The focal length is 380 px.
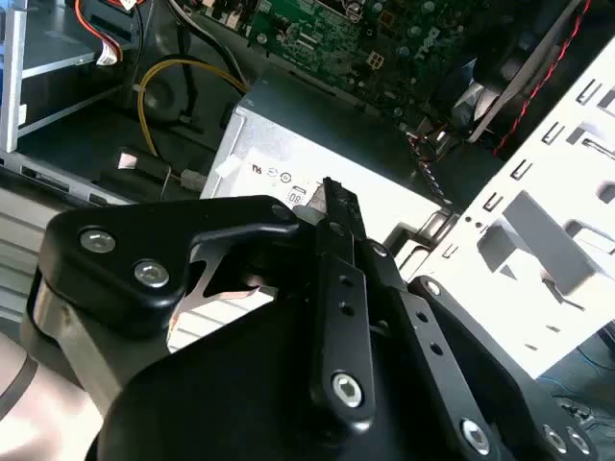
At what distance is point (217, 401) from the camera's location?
6.2cm

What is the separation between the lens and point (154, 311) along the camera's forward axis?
0.230ft

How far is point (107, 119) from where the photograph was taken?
0.324 meters

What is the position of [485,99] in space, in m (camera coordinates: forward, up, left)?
(0.224, 0.076, -0.106)

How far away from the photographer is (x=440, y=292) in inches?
4.63

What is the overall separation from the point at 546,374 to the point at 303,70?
1.981m

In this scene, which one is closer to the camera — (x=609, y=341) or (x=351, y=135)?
(x=351, y=135)

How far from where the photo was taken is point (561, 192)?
1.246 ft

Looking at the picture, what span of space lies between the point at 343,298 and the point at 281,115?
0.157 metres

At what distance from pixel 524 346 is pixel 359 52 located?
1.444 ft

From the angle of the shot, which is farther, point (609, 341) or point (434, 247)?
point (609, 341)

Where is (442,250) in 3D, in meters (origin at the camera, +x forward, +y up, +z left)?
(0.226, -0.014, -0.081)

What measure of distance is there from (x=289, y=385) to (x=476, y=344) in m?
0.056

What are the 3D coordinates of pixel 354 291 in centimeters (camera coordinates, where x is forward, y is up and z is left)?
(9.1, -1.5, -1.1)

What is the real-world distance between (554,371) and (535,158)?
1.971 metres

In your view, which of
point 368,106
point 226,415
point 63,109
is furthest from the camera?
point 368,106

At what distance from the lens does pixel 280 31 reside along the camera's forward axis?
0.305 meters

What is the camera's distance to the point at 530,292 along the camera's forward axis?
0.458 metres

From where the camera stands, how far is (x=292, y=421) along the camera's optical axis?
64 mm

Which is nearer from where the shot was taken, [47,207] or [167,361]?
[167,361]

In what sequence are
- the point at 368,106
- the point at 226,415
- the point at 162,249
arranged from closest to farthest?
1. the point at 226,415
2. the point at 162,249
3. the point at 368,106

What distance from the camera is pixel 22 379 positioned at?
1.316 feet

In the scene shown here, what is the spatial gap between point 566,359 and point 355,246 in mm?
2009
